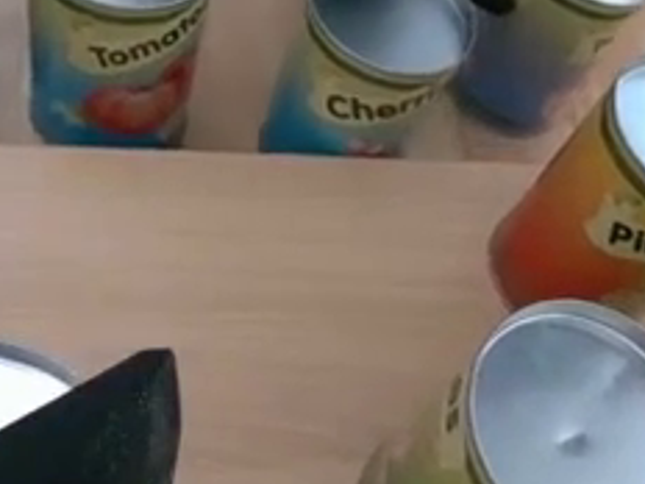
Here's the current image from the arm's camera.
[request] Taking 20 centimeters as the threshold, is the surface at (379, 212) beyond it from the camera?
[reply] Yes
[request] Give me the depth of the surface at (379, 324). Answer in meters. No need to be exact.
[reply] 0.34 meters
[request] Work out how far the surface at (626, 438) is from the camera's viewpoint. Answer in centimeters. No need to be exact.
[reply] 22 centimeters
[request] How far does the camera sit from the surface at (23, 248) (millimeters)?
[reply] 318 millimeters
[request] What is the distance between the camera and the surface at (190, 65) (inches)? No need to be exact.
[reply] 14 inches
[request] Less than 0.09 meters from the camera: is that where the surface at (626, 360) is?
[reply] No
